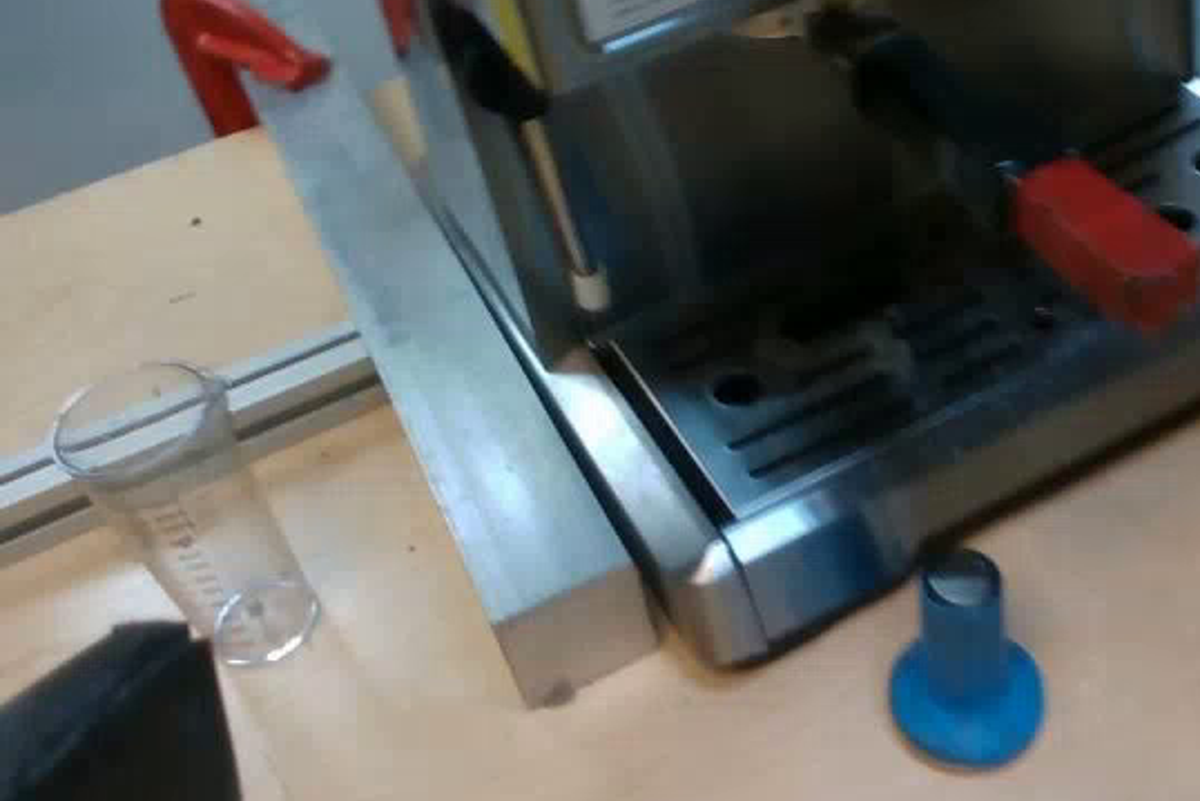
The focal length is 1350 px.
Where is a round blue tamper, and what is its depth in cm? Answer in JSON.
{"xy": [966, 666], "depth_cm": 41.6}
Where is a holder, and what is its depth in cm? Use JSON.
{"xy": [949, 112], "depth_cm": 36.0}
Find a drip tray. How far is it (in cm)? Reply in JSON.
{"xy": [893, 380], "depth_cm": 49.1}
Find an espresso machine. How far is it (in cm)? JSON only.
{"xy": [714, 134], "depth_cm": 50.7}
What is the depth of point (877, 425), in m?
0.477
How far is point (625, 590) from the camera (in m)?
0.460
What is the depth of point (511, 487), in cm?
48.7
